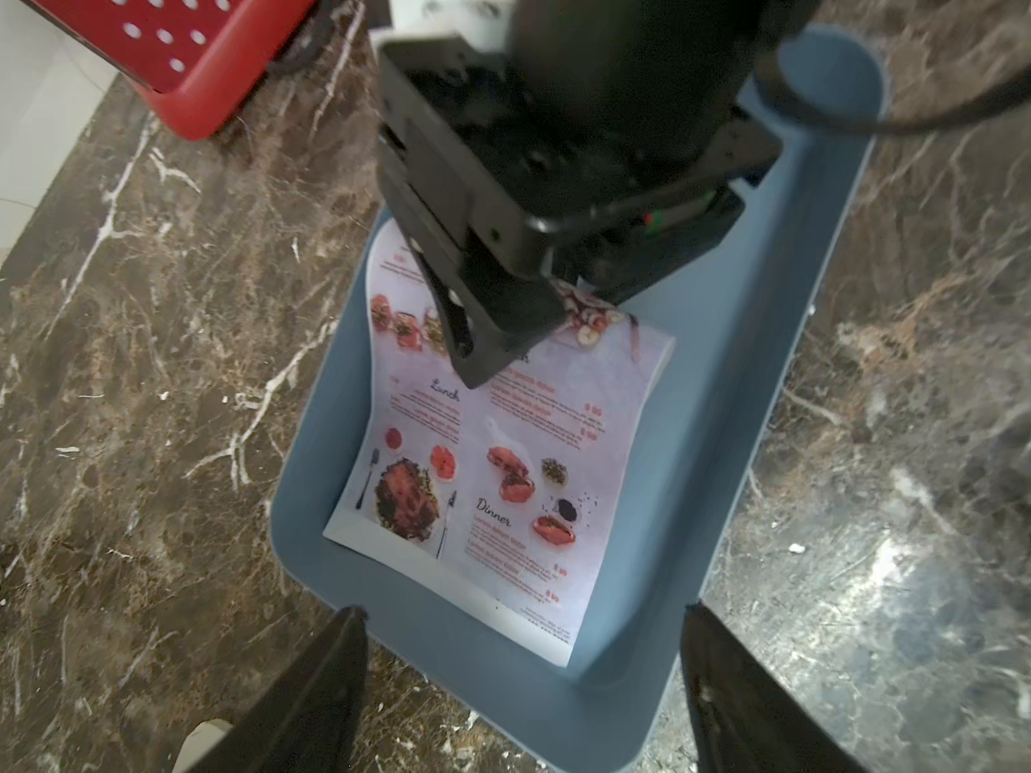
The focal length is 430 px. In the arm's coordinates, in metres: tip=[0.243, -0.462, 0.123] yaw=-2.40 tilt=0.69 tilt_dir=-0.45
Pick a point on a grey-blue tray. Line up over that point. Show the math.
Grey-blue tray: at (745, 414)
Spot straight below the gripper: (589, 548)
Offset right in the picture ~ 0.064 m
Offset up in the picture ~ 0.050 m
Picture right, in the arm's axes = (cos(yaw), sin(yaw)) = (cos(-2.40), sin(-2.40)) = (-0.737, -0.675)
Picture up, in the arm's axes = (-sin(yaw), cos(yaw)) = (0.675, -0.737)
Move = offset right * picture right + offset up * picture up = 0.064 * (-0.737, -0.675) + 0.050 * (0.675, -0.737) = (-0.013, -0.080) m
New position = tip + move = (0.243, -0.462) + (-0.013, -0.080) = (0.230, -0.542) m
Length of the move = sqrt((-0.013)**2 + (-0.080)**2) = 0.081 m
Already lined up (within 0.02 m)? 0.081 >= 0.02, so no
